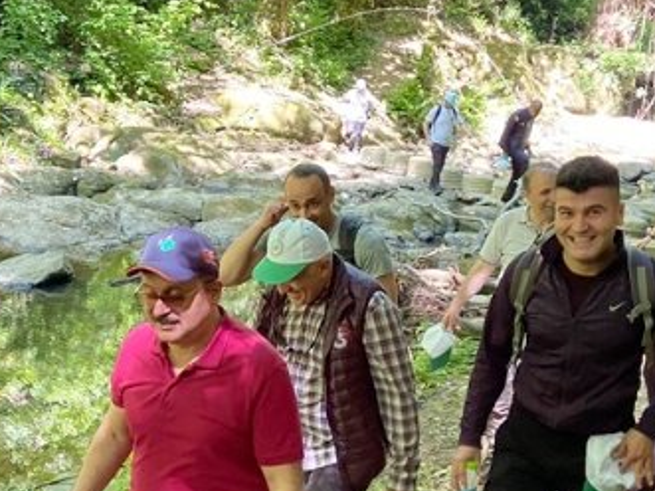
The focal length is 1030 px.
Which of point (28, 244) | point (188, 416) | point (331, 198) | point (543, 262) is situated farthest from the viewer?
point (28, 244)

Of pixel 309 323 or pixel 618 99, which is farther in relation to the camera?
pixel 618 99

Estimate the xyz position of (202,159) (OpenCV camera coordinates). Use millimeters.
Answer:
(-2511, -1701, 20671)

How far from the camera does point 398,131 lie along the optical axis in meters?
27.7

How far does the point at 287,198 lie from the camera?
474cm

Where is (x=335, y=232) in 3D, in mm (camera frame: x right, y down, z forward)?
(32, -55, 4865)

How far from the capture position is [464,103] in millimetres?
29147

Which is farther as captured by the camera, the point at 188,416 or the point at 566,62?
the point at 566,62

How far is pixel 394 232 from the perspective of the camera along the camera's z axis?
16931 mm

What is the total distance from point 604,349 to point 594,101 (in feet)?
107

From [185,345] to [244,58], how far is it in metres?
24.3

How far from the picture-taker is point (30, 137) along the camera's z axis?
19.5m

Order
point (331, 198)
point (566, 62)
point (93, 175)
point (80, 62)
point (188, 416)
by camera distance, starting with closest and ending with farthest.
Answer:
point (188, 416) → point (331, 198) → point (93, 175) → point (80, 62) → point (566, 62)

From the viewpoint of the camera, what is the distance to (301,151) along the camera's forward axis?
23648mm

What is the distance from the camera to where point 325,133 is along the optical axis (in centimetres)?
2486

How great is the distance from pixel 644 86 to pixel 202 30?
17246mm

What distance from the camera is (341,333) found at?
3.96 m

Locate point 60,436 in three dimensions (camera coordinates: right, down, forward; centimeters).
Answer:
(-236, 168, 886)

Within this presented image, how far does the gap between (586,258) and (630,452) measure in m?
0.68

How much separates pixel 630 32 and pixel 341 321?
118 ft

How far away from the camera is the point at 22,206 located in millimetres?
16134

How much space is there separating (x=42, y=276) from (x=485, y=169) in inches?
530

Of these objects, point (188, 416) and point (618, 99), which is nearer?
point (188, 416)
